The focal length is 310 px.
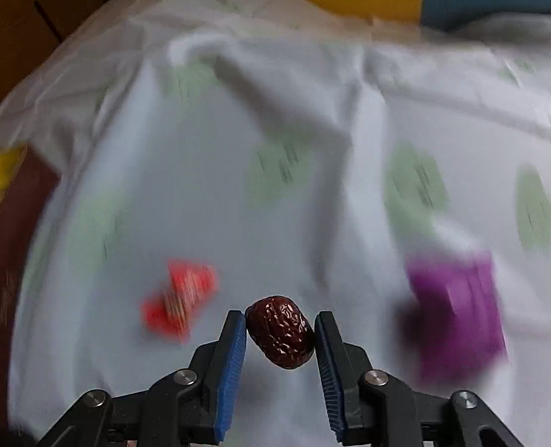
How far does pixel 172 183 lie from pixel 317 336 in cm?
14.8

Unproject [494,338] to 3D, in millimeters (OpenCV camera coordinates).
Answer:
(107, 54, 112)

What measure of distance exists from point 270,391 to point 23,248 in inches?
9.08

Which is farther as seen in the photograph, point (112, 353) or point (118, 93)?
point (118, 93)

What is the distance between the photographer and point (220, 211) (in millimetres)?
189

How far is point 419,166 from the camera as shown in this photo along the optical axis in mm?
184

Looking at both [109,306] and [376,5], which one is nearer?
[109,306]

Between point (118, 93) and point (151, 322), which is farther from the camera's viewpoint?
point (118, 93)

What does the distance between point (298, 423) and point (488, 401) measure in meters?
0.106

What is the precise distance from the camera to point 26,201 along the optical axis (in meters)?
0.198

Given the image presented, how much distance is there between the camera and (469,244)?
0.156m

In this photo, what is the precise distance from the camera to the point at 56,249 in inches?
7.29

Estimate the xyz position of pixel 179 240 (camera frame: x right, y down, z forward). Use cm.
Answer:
(-6.0, 1.0, 18.5)

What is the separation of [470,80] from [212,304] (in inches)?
10.99

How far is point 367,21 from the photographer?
581 millimetres

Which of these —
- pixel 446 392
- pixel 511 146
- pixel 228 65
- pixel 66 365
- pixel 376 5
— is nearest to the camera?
pixel 446 392

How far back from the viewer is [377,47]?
244 mm

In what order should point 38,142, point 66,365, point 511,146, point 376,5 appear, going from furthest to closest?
point 376,5 → point 38,142 → point 511,146 → point 66,365

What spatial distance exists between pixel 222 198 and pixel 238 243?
0.034 m

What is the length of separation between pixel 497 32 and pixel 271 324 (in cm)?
75.1

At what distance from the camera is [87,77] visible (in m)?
0.329

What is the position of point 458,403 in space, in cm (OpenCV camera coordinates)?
(4.8, 4.6, 5.8)

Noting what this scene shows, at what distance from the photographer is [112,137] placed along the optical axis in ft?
0.717
